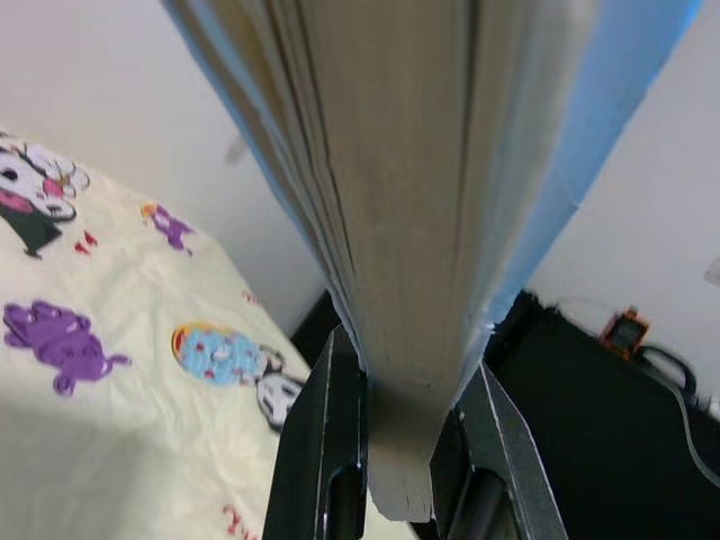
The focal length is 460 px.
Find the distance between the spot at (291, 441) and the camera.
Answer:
7.1 cm
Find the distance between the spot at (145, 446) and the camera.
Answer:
41.7 cm
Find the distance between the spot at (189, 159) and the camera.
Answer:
84.0 cm
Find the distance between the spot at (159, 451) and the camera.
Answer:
42.2 cm
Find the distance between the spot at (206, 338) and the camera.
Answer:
67.5 cm
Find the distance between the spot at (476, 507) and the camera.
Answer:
6.7 cm
